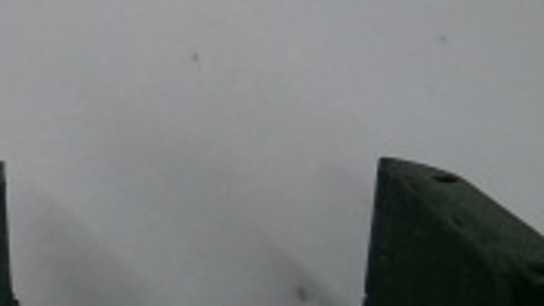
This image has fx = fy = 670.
Depth of the surface at (483, 88) from the viewer?
Options: 3.3 inches | 6.3 inches | 1.7 inches | 12.0 inches
Answer: 6.3 inches
I'm wondering how far the surface at (316, 137) is from the surface at (165, 261).
Options: 1.2 inches | 1.7 inches
Answer: 1.7 inches
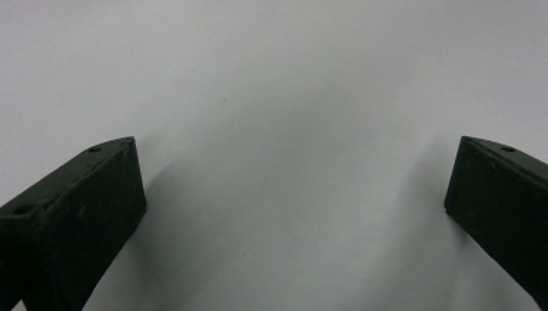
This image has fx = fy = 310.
Depth of the surface at (411, 221) from the viewer?
Options: 3.7 inches | 7.3 inches
Answer: 3.7 inches
I'm wondering how far the surface at (524, 301) is from the surface at (286, 145).
Options: 13.3 inches | 8.1 inches | 3.0 inches | 4.9 inches
Answer: 3.0 inches
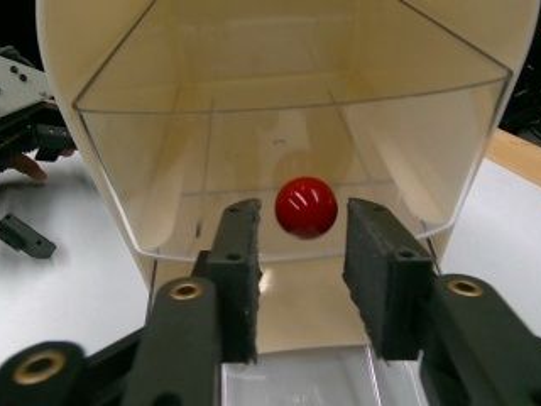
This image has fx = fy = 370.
Depth of the surface at (34, 303) from the viewer?
Options: 20.9 inches | 9.8 inches
Answer: 9.8 inches
I'm wondering how far the surface at (513, 271) is from the surface at (34, 303).
Options: 12.9 inches | 8.0 inches | 4.9 inches
Answer: 12.9 inches
